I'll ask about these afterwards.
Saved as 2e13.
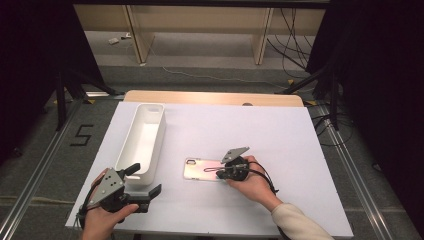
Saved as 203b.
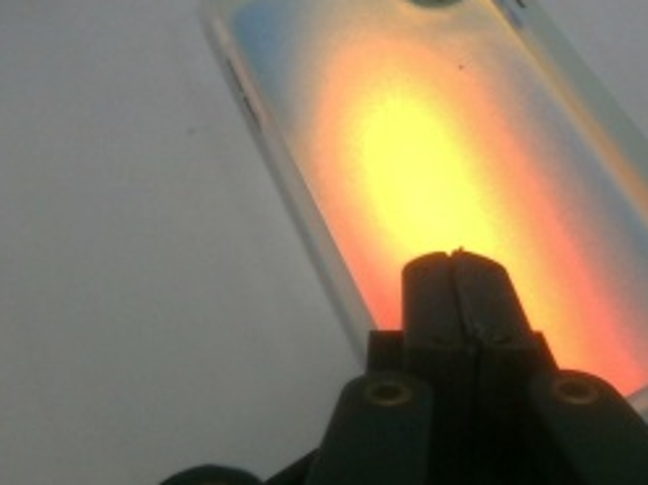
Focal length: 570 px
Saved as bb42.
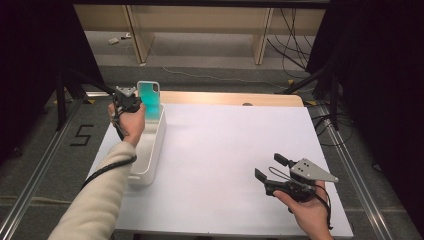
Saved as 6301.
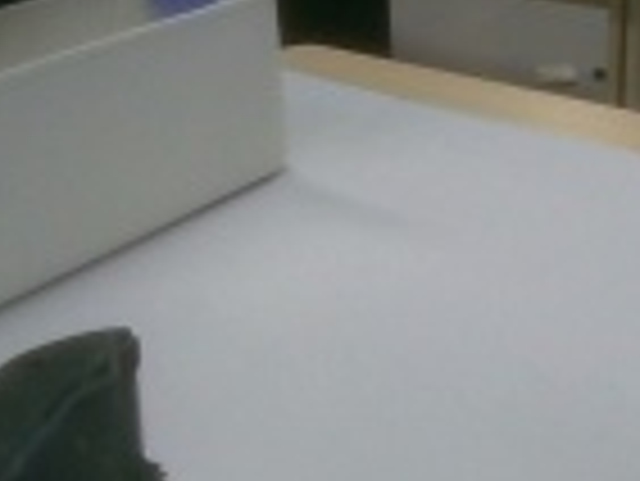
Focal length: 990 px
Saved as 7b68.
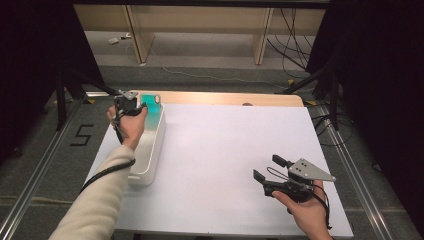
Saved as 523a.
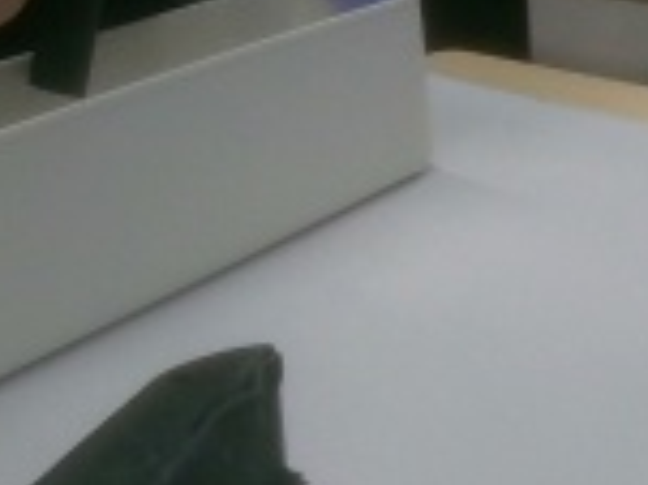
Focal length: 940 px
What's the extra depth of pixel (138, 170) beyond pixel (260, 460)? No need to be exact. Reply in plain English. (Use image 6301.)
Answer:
The front-to-back separation from pixel (260, 460) back to pixel (138, 170) is 13 cm.
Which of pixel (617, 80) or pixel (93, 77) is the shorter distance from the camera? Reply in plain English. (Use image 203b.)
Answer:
Checking pixel (617, 80) against pixel (93, 77), the one with less depth is pixel (617, 80).
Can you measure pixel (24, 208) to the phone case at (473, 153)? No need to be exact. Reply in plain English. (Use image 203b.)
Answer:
distance from pixel (24, 208) to the phone case at (473, 153) is roughly 11 cm
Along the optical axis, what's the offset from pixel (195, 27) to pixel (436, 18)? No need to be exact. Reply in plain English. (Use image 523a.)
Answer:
The difference in camera distance, pixel (436, 18) minus pixel (195, 27), is 103 cm.
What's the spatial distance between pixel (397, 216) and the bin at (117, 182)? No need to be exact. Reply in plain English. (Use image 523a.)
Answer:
The distance separating pixel (397, 216) and the bin at (117, 182) is roughly 13 cm.
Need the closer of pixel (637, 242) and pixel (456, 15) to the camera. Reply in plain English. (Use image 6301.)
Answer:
Of pixel (637, 242) and pixel (456, 15), the camera is closer to pixel (637, 242).
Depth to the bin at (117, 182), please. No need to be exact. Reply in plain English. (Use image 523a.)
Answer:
In camera coordinates, the bin at (117, 182) has a depth of 40 cm.
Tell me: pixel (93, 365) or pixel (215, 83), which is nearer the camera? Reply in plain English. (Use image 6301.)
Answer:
Of pixel (93, 365) and pixel (215, 83), nearest the camera position is pixel (93, 365).
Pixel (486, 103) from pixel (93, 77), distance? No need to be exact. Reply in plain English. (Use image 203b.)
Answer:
In the real scene, pixel (486, 103) and pixel (93, 77) are separated by 10 cm, point to point.
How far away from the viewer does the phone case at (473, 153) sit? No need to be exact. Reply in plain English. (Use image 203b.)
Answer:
In camera coordinates, the phone case at (473, 153) has a depth of 13 cm.
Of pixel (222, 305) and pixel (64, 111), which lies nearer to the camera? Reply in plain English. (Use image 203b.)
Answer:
The nearer to the camera, of pixel (222, 305) and pixel (64, 111), is pixel (222, 305).
